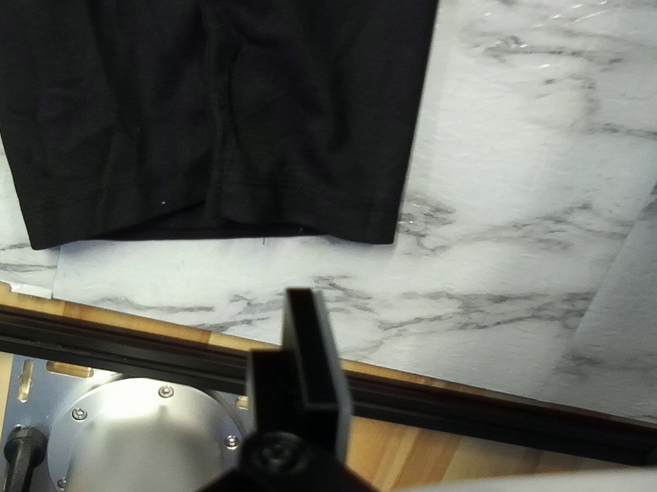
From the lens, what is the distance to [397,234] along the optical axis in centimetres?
43.6

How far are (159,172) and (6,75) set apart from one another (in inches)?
3.46

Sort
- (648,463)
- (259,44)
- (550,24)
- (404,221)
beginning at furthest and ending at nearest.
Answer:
(648,463) → (404,221) → (550,24) → (259,44)

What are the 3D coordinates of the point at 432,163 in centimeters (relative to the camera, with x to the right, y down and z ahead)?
(5.3, -4.3, 42.2)

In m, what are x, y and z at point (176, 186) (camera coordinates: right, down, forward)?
(-0.080, -0.032, 0.394)

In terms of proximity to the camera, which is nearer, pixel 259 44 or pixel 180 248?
pixel 259 44

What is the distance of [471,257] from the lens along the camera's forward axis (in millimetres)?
450

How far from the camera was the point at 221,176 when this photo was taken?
0.395m

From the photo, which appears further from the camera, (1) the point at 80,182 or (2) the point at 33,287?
(2) the point at 33,287

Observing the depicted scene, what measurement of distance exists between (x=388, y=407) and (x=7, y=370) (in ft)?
0.766

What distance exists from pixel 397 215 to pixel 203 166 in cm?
10.7

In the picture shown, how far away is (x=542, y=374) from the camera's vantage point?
493 mm

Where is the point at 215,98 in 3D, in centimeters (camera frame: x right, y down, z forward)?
(-5.7, -7.3, 37.9)

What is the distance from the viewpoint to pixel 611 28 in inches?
16.13

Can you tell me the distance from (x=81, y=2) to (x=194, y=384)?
0.223 metres

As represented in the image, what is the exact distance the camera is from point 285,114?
392mm

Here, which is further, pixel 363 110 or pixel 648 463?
pixel 648 463

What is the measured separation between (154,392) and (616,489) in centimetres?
38.5

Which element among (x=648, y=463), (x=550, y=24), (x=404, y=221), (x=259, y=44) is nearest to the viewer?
(x=259, y=44)

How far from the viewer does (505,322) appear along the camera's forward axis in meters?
0.472

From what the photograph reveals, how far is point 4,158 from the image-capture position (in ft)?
1.243

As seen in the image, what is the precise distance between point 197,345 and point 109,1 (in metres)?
0.198

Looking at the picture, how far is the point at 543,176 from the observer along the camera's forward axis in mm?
437
